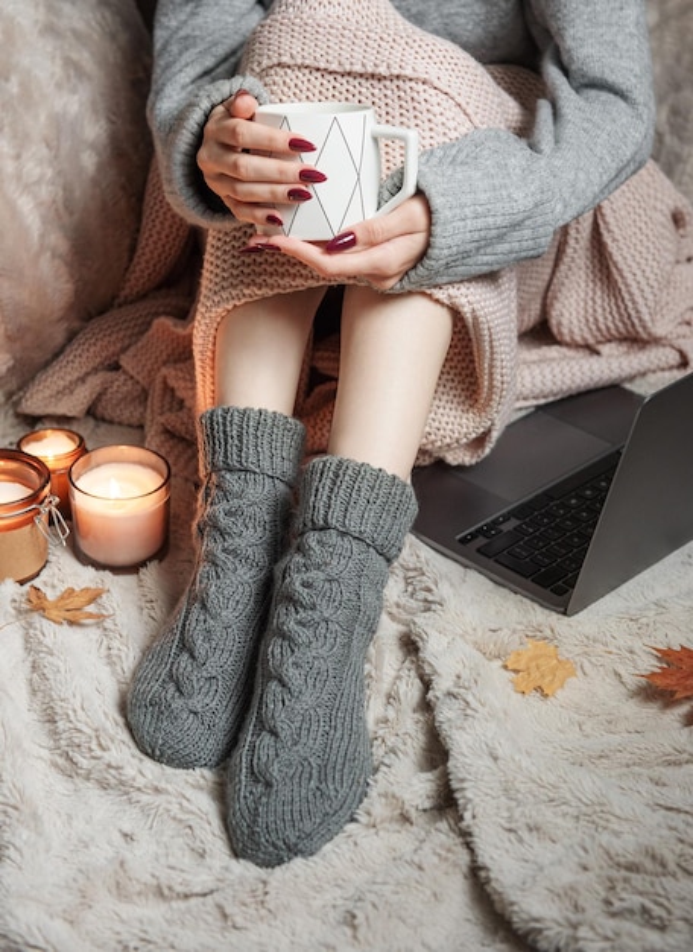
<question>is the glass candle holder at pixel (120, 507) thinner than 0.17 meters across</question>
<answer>Yes.</answer>
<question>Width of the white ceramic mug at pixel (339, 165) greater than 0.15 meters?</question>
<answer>No.</answer>
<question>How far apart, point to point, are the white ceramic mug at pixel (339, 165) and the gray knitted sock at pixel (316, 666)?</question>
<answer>Around 0.36 meters, point to point.</answer>
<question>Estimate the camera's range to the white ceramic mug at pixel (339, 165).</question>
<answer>The depth is 1.23 meters.</answer>
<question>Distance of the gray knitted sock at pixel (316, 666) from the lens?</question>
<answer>About 1.27 meters from the camera.</answer>
